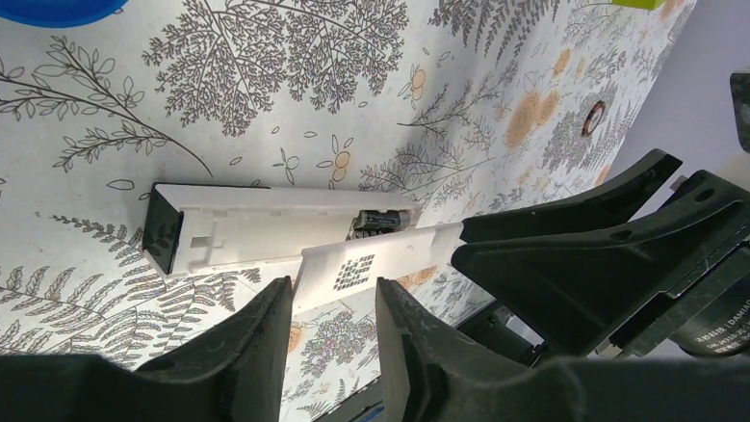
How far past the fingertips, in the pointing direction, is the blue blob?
2.1 centimeters.
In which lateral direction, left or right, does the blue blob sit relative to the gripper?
Left.
